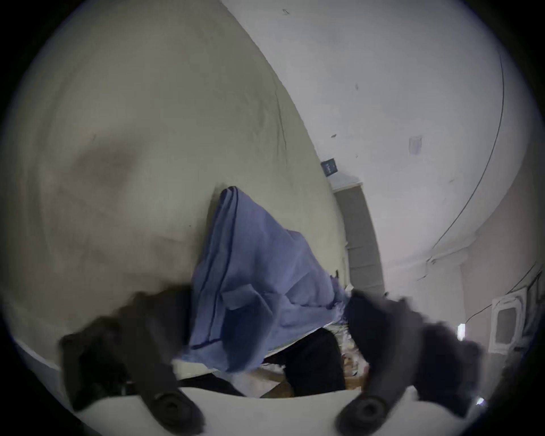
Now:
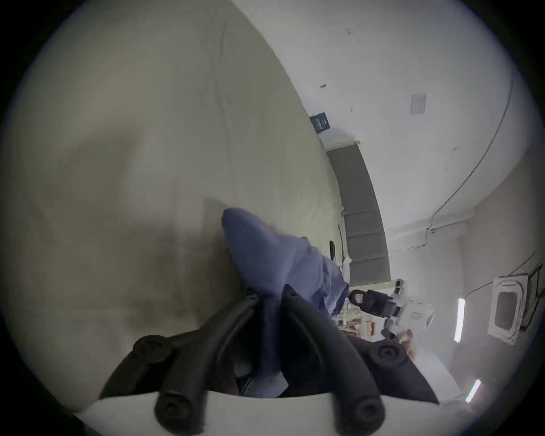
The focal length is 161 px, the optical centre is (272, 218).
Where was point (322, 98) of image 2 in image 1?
[332, 146]
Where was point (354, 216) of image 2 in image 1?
[356, 249]
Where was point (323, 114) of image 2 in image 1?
[332, 160]
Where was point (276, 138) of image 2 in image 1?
[309, 197]
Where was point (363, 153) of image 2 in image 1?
[365, 193]
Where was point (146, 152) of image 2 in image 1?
[280, 217]
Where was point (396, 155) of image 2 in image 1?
[395, 193]
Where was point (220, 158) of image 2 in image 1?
[295, 218]
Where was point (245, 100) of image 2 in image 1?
[297, 176]
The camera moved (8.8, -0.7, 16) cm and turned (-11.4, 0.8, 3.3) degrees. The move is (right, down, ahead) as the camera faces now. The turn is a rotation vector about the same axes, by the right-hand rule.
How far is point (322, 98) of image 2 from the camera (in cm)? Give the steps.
Same point in image 1: (332, 146)
Lens distortion: too large to triangulate
Estimated depth ≈ 89.1 cm
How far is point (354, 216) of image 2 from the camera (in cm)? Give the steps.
Same point in image 1: (356, 249)
Lens distortion: too large to triangulate
Estimated depth ≈ 102.1 cm
